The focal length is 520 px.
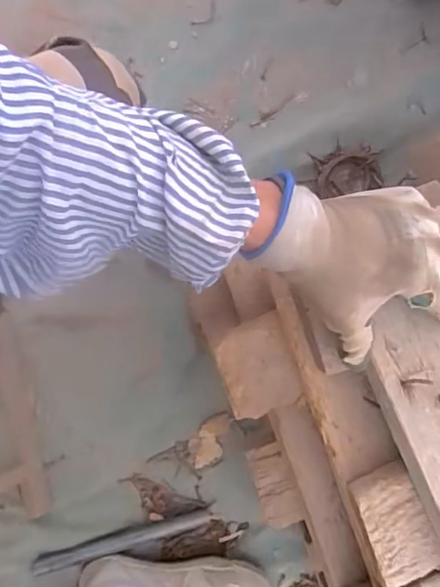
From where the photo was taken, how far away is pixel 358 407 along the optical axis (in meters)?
0.503

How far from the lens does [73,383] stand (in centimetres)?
80.9

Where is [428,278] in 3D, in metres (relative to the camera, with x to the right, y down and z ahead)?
(0.147, -0.013, 0.369)

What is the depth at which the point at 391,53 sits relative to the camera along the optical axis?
86.5 cm

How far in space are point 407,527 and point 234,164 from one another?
0.344 meters

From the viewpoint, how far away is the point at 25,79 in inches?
10.63

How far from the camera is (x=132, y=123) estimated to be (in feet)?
1.009

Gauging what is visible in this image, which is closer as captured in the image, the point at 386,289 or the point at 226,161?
the point at 226,161

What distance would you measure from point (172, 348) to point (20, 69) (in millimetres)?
579

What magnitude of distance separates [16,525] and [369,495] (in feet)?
1.744

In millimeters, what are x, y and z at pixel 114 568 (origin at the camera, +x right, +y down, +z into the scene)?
(-145, 362, 791)

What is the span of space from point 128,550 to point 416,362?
0.577 meters

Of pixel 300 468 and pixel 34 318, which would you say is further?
pixel 34 318

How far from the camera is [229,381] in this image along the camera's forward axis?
1.753ft

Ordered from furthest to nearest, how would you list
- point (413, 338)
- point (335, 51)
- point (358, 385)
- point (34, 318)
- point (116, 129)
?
point (335, 51)
point (34, 318)
point (358, 385)
point (413, 338)
point (116, 129)

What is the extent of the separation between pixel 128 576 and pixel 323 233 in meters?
0.631

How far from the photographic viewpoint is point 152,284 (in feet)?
2.613

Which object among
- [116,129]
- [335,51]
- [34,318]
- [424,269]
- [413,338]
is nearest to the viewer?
[116,129]

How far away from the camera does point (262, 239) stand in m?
0.346

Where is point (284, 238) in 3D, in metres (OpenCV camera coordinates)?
(0.043, -0.039, 0.343)

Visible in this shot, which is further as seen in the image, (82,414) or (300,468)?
(82,414)

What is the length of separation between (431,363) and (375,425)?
0.331 ft

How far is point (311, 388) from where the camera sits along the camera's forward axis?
1.661 ft
